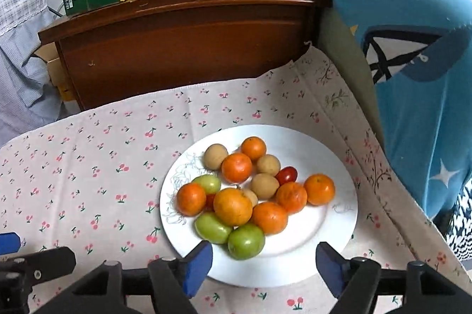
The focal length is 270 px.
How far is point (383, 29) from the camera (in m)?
0.195
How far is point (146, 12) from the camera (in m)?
0.297
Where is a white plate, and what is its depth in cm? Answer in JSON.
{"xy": [320, 229], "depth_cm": 24.8}
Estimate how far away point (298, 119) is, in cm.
35.1
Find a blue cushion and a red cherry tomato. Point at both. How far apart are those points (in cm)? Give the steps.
Blue cushion: at (443, 88), depth ≈ 14.0 cm
Red cherry tomato: at (286, 175), depth ≈ 27.2 cm
Offset across the image ≈ 11.3 cm
Depth offset = 27.2 - 14.0 = 13.2 cm
Total distance = sqrt(offset across the image^2 + depth offset^2) = sqrt(11.3^2 + 13.2^2) = 17.4 cm
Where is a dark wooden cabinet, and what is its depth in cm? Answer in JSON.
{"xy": [182, 39], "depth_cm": 35.7}
